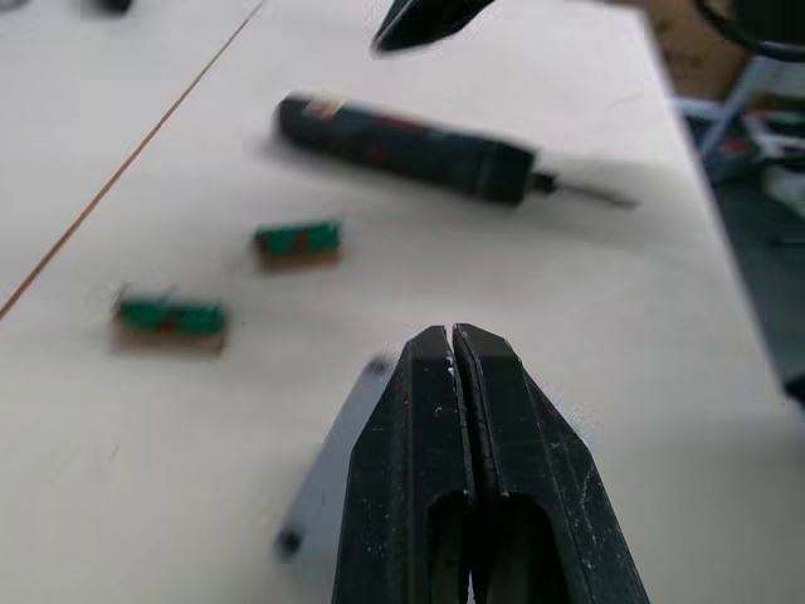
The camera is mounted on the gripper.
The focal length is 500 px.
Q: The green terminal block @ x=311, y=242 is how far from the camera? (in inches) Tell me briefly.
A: The z-distance from the camera to the green terminal block @ x=311, y=242 is 11 inches.
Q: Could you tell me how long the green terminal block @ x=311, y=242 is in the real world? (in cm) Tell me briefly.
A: The physical length of the green terminal block @ x=311, y=242 comes to roughly 4 centimeters.
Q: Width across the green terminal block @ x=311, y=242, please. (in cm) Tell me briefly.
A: The real width of the green terminal block @ x=311, y=242 is roughly 2 centimeters.
